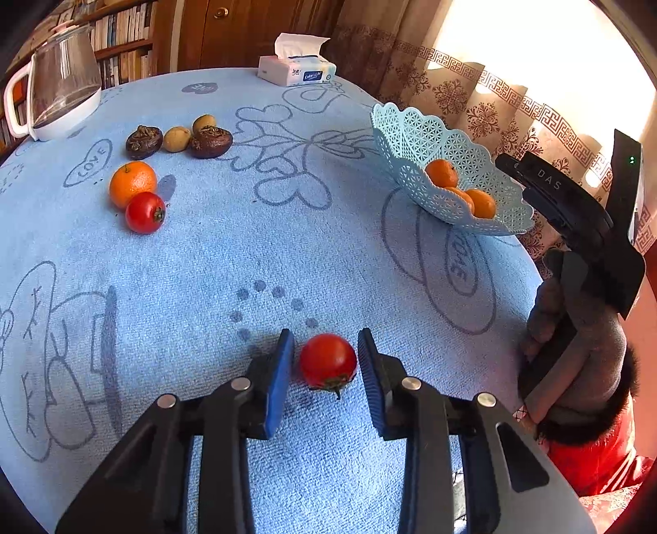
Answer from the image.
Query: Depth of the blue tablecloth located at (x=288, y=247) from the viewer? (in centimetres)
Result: That's 16.5 cm.
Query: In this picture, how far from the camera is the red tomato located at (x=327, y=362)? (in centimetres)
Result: Roughly 10.2 cm.
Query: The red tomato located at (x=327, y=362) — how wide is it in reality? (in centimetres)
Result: Probably around 2.6 cm.
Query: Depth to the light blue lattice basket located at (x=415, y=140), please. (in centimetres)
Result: About 29.0 cm.
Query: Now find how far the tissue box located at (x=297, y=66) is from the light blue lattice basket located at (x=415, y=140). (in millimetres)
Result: Just about 251 mm.
